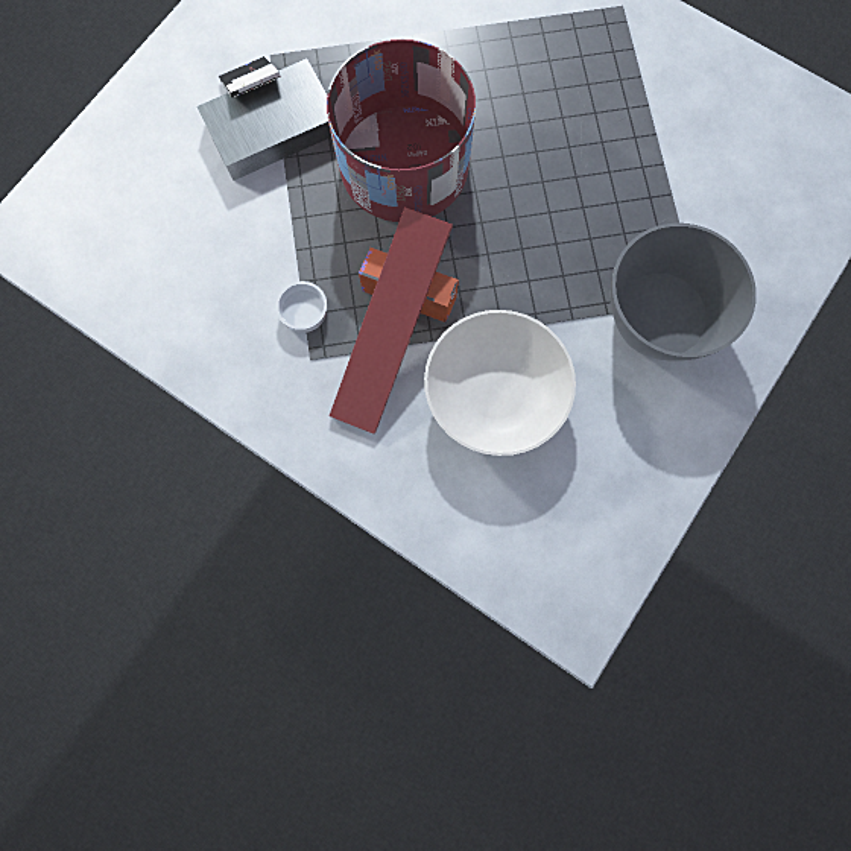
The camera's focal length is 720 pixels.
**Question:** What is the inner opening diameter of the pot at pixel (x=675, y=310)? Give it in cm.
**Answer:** 14 cm

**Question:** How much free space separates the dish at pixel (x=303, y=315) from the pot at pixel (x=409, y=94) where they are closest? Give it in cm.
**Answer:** 11 cm

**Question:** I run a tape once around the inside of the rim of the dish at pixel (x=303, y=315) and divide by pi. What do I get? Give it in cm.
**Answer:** 5 cm

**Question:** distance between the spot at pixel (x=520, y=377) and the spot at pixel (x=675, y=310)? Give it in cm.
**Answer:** 19 cm

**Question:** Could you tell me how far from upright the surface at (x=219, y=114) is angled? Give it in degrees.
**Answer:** 90 degrees

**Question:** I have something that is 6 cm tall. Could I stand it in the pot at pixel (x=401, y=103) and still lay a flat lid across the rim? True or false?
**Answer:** true

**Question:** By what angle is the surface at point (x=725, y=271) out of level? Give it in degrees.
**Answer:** 75 degrees

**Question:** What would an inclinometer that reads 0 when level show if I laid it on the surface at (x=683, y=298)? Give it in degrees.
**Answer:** 0 degrees

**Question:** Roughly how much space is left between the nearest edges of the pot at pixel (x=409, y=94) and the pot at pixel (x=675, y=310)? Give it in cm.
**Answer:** 19 cm

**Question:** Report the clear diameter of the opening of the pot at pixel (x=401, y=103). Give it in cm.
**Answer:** 15 cm

